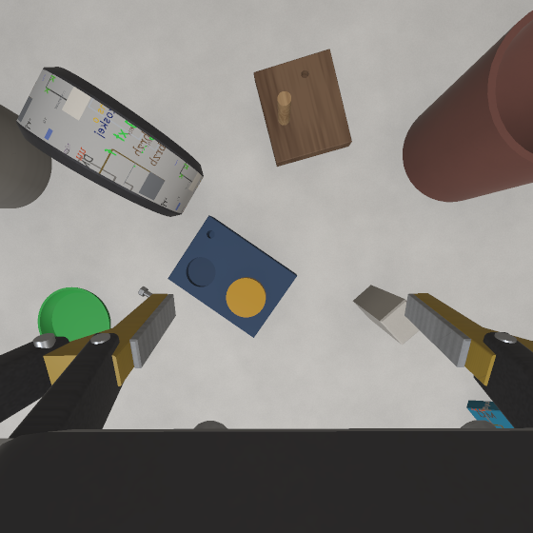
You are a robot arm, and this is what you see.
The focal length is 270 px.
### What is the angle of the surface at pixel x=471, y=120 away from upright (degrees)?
0°

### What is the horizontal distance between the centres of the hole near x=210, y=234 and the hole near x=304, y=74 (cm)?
12.0 cm

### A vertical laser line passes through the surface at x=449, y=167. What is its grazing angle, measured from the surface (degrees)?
0°

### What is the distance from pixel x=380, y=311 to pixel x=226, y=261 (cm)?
9.9 cm

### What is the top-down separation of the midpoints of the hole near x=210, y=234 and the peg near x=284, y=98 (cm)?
9.0 cm

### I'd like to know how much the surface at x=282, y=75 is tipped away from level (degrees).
0°

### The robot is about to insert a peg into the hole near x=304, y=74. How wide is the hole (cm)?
0.5 cm

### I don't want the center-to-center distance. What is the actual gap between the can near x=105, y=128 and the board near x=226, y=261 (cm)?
1.5 cm

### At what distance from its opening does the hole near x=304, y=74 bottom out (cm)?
0.5 cm

